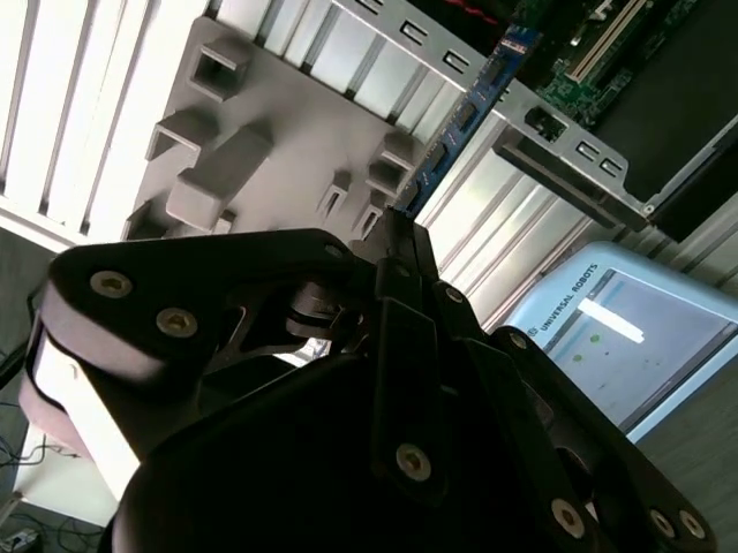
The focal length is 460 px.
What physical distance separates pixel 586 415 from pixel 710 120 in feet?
0.69

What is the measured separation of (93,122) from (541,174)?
0.36 meters

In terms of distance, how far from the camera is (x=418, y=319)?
3.95 inches

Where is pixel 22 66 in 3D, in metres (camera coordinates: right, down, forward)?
(-0.280, -0.168, 0.367)

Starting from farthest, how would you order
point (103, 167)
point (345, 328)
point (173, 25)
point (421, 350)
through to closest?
1. point (103, 167)
2. point (173, 25)
3. point (345, 328)
4. point (421, 350)

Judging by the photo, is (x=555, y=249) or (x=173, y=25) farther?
(x=555, y=249)

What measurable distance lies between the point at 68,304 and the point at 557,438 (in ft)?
0.34

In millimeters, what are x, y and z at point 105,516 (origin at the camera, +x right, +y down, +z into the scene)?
(-1135, 1058, 1955)

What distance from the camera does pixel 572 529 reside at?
0.214 ft

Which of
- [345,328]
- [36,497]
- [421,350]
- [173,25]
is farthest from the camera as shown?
[36,497]

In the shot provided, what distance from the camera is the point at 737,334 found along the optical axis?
0.44 metres

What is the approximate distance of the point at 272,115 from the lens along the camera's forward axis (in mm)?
373

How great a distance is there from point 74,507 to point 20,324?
88.2cm

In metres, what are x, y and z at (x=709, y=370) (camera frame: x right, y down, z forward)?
(0.354, 0.101, 0.468)

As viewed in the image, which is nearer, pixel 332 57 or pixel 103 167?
pixel 332 57

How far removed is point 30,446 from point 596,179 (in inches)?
86.95

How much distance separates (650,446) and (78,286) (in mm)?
2186

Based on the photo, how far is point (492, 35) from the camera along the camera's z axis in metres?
0.20

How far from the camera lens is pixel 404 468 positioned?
6.5 centimetres

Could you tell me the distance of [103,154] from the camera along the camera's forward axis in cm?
40.3

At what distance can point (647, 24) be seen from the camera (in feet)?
1.04

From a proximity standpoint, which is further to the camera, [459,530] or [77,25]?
[77,25]

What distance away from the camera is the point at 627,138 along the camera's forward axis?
31.3 centimetres
